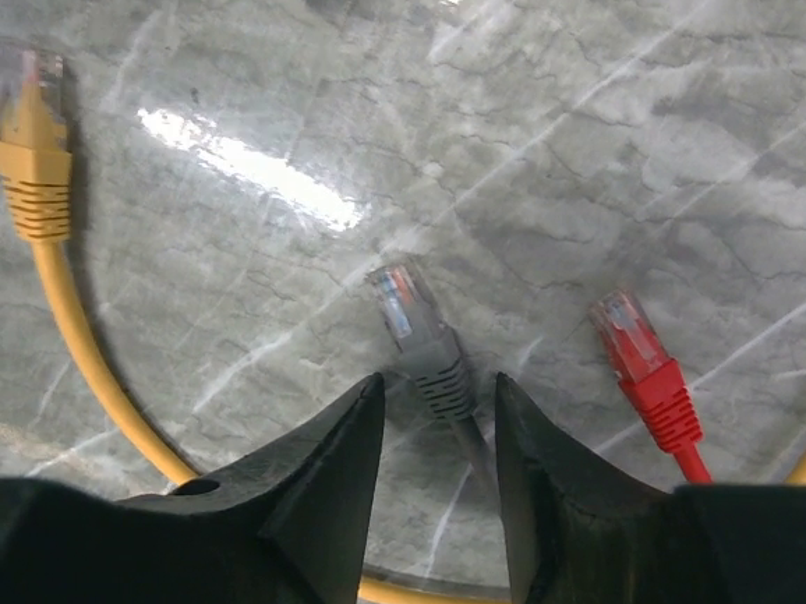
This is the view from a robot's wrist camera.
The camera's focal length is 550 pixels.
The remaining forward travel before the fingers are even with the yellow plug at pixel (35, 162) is 2.4 centimeters.
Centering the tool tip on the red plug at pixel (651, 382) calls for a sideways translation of 5.3 centimeters to the right.
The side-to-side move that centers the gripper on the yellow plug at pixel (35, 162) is 9.0 centimeters to the left.
